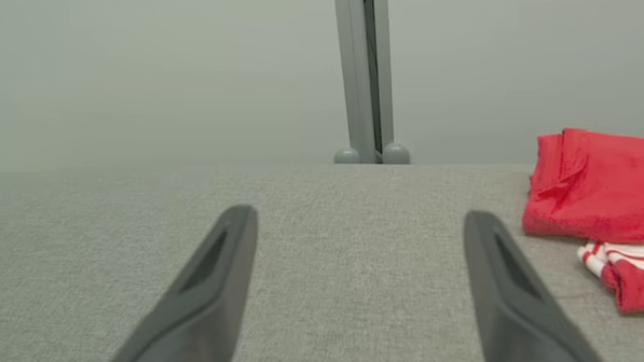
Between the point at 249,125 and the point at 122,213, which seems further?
the point at 249,125

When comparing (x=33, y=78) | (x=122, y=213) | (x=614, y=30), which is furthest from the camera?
(x=33, y=78)

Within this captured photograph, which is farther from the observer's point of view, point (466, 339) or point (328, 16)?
point (328, 16)

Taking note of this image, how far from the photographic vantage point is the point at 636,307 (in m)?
0.250

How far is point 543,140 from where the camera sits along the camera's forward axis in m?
0.379

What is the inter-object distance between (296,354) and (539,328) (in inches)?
7.93

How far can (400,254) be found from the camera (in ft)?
1.050

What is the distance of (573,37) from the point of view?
61.8 centimetres

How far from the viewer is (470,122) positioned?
2.300 ft

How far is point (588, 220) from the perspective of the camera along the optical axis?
0.996ft

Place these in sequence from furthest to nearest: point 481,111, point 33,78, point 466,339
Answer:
1. point 33,78
2. point 481,111
3. point 466,339

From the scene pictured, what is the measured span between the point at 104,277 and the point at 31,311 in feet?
0.141

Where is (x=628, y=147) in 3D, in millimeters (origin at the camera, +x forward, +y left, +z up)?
(359, -220, 25)

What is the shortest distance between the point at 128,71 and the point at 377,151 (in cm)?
37.1

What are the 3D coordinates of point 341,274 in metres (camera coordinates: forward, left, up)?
(0.311, -0.012, -0.055)

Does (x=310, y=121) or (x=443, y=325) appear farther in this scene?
(x=310, y=121)

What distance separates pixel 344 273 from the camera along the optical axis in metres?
0.311

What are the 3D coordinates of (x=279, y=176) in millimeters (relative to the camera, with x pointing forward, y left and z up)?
(454, 36, 5)

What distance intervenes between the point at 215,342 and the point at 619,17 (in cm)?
66.8

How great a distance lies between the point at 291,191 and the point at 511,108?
0.392 metres

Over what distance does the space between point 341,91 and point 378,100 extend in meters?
0.054

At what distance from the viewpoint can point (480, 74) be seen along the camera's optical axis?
66.7cm

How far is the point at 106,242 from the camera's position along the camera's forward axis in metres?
0.374
